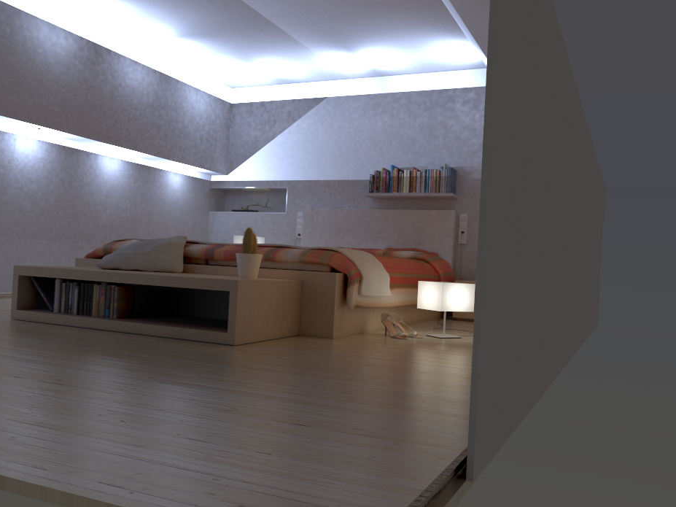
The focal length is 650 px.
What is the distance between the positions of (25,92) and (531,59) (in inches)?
175

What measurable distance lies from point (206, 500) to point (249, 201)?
6743 millimetres

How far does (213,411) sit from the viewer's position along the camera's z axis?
1.69m

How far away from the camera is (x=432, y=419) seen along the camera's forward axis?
1.73m

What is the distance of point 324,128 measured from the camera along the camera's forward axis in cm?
697

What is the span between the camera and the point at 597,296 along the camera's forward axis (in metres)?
5.46

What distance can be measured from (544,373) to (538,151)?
79 cm

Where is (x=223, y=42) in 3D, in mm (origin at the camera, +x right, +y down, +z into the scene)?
(-1048, -1928, 5922)

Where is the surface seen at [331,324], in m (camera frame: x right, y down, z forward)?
(-0.04, 0.38, 3.51)

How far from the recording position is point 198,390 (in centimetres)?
195

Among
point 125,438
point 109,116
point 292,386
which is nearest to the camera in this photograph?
point 125,438

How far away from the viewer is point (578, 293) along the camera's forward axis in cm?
348

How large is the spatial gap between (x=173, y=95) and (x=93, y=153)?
1094 mm

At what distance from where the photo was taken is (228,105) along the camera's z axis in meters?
7.42

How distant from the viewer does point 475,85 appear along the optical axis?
6305 millimetres

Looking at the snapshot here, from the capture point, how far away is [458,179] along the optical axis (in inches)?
250

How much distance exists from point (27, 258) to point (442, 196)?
12.2ft

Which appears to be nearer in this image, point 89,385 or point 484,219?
point 484,219

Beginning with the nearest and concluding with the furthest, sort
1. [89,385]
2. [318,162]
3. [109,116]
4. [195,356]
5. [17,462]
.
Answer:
[17,462] < [89,385] < [195,356] < [109,116] < [318,162]

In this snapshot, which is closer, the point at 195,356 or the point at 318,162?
the point at 195,356

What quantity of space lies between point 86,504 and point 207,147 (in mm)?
6326

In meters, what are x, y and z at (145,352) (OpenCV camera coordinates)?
(-0.79, 0.41, 2.65)

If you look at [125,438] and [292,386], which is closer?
[125,438]
